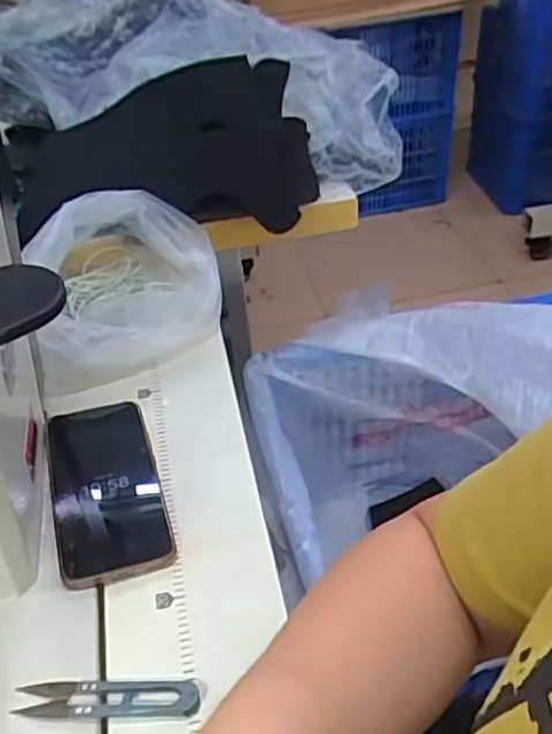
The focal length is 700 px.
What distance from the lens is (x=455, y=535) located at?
33.7 cm

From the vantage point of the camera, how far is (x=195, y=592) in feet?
1.456

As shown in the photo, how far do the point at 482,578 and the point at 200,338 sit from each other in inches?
14.29

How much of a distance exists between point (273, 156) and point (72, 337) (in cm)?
30.8

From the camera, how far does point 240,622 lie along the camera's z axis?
1.406 ft

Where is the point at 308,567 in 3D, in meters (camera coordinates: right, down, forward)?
(0.029, 0.183, 0.638)

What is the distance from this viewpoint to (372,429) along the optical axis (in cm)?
97.1

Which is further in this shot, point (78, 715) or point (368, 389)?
point (368, 389)

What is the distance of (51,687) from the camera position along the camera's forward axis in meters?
0.396

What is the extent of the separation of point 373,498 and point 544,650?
0.809 m

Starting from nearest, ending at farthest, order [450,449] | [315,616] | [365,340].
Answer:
1. [315,616]
2. [365,340]
3. [450,449]

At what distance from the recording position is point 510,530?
30.9 cm

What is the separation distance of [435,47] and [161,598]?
1.914 metres

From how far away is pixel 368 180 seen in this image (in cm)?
76.0

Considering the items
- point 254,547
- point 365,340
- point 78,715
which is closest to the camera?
point 78,715

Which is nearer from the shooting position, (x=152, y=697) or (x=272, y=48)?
(x=152, y=697)

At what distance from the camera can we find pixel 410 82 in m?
2.017

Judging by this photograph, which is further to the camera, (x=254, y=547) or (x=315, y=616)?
(x=254, y=547)

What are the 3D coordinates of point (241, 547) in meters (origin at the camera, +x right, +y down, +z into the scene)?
(-0.023, 0.123, 0.475)

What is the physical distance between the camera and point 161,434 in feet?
1.812

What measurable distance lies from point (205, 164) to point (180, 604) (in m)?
0.476

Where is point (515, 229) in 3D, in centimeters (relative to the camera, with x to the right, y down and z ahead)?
(71.7, -40.9, 214.1)

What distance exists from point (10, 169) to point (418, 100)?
1591 mm
